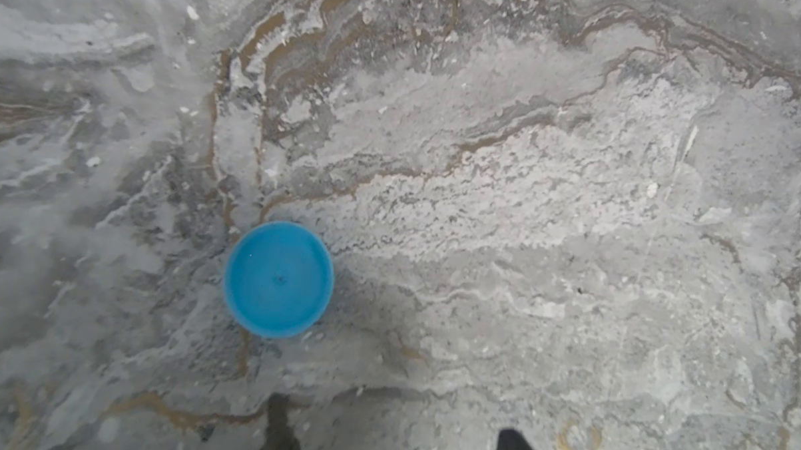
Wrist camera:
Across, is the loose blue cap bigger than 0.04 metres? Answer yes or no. No.
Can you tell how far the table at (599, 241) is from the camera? 0.14 metres.
